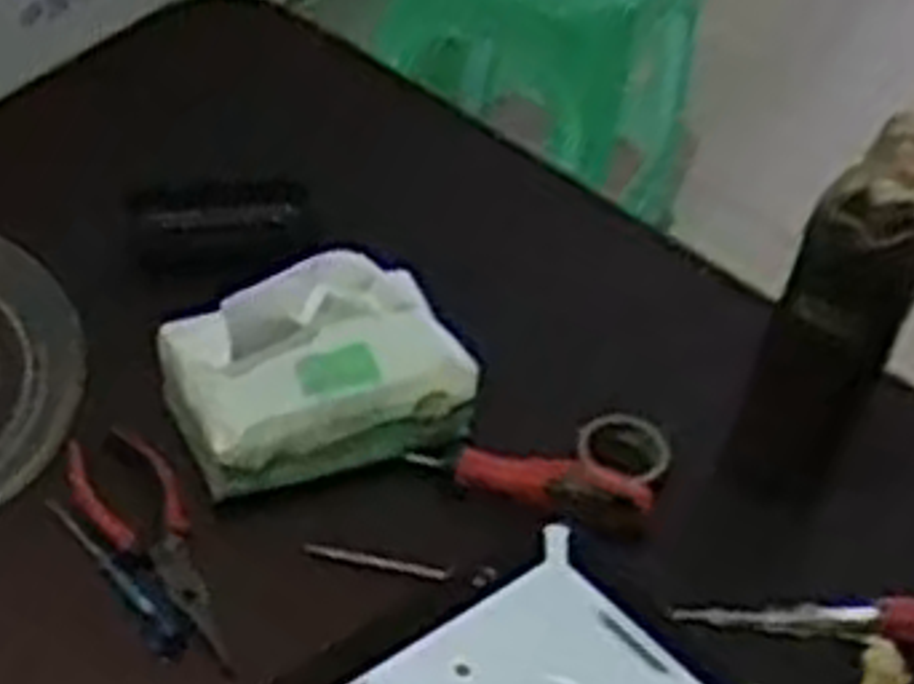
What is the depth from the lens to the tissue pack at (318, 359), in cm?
82.0
